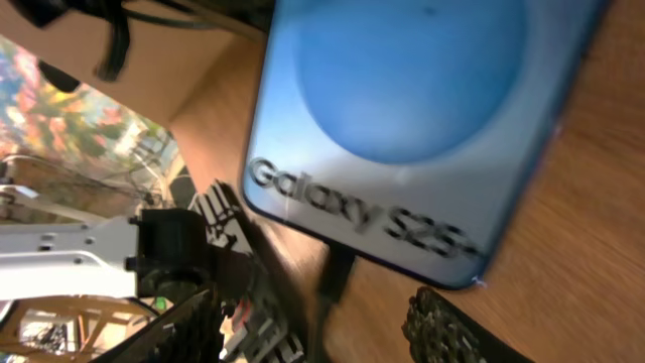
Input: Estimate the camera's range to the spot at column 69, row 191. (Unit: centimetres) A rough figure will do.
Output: ~205 centimetres.
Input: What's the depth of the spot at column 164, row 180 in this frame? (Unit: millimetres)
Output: ~2334 millimetres.
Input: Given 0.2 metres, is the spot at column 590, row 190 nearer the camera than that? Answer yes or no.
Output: No.
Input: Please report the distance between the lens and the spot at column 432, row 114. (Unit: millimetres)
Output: ~80 millimetres.
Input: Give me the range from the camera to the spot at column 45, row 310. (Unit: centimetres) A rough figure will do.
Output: ~153 centimetres.
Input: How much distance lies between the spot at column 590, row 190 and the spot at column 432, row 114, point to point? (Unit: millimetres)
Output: ~265 millimetres.
